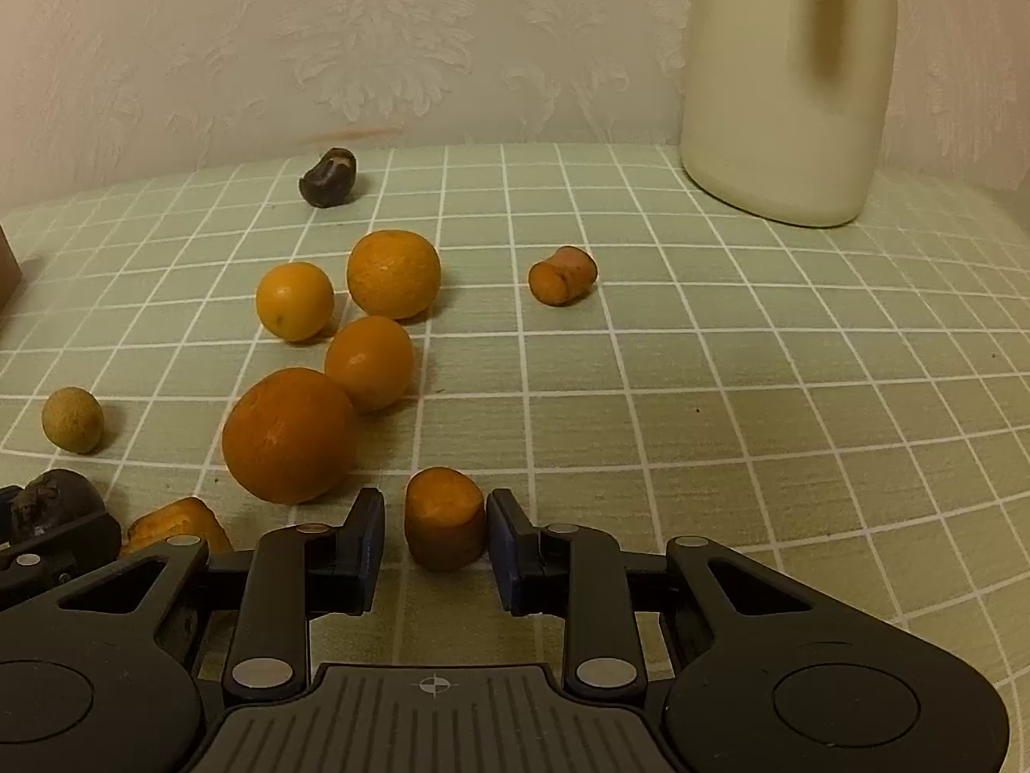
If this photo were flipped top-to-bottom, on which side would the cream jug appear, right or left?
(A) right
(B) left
A

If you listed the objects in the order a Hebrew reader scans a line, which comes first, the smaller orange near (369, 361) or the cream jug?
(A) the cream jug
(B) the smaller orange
A

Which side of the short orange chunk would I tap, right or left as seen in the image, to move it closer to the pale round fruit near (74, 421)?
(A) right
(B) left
A

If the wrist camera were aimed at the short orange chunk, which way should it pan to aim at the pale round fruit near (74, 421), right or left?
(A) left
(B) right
A

